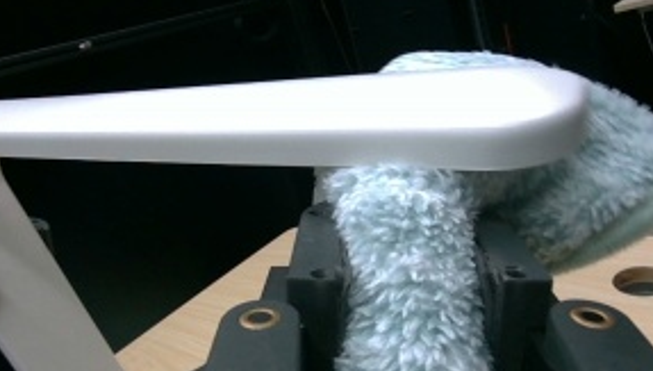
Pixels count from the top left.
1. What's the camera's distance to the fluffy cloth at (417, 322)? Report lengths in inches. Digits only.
3.0
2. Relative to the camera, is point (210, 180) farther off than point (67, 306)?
yes
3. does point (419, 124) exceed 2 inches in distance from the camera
yes
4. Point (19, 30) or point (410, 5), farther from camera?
point (410, 5)
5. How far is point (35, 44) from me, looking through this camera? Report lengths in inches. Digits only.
46.0
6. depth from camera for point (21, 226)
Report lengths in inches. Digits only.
8.8
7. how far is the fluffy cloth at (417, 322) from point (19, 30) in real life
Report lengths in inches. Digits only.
52.4
